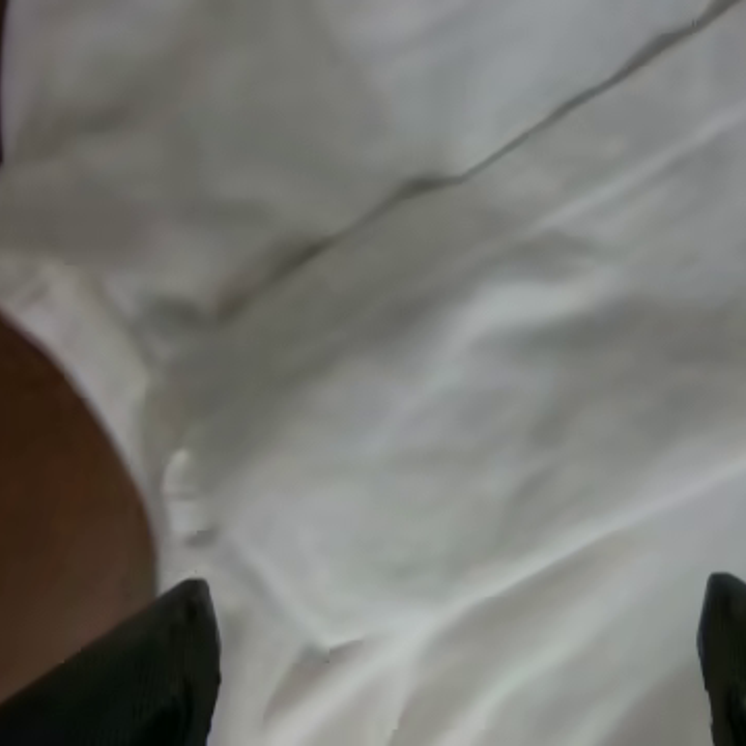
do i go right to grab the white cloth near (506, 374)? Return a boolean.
True
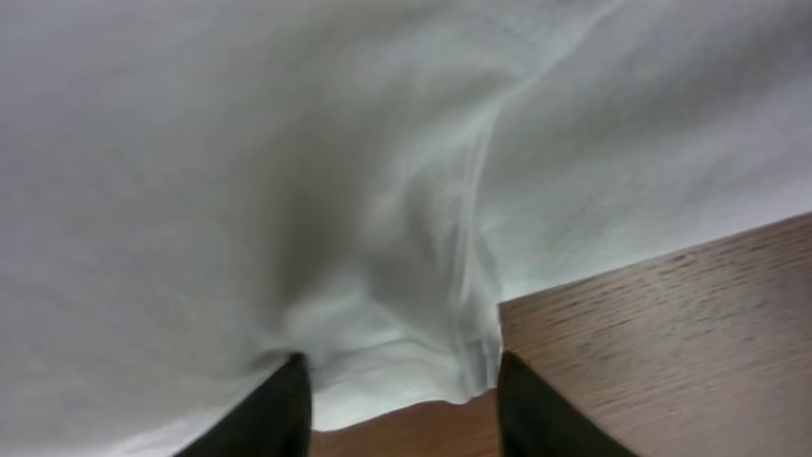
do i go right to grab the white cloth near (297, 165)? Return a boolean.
False
